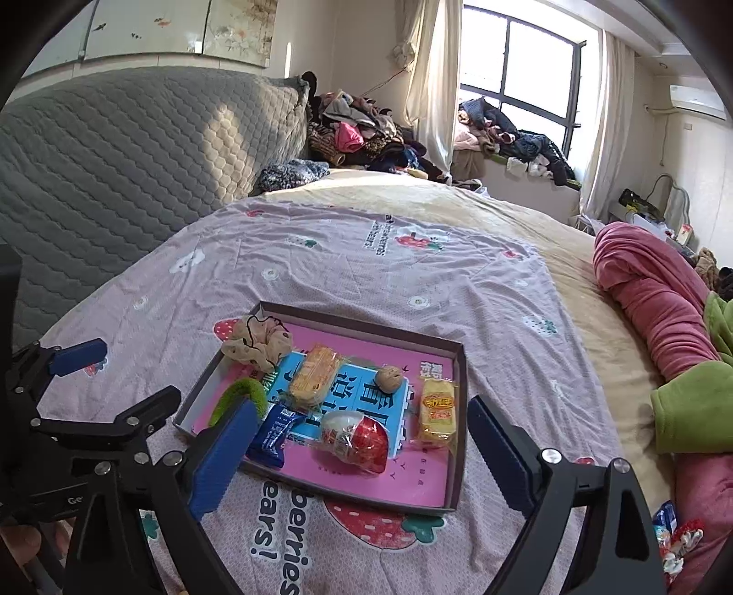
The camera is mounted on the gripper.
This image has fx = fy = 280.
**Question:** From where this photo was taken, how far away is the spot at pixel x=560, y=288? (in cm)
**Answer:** About 59.2 centimetres

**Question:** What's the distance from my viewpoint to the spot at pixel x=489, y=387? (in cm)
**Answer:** About 34.2 centimetres

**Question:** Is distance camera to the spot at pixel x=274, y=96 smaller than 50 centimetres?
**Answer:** No

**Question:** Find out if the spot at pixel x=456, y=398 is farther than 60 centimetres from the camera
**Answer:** No

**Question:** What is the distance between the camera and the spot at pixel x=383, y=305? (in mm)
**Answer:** About 460 millimetres

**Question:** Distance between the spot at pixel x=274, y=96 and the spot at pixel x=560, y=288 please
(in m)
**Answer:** About 1.468 metres

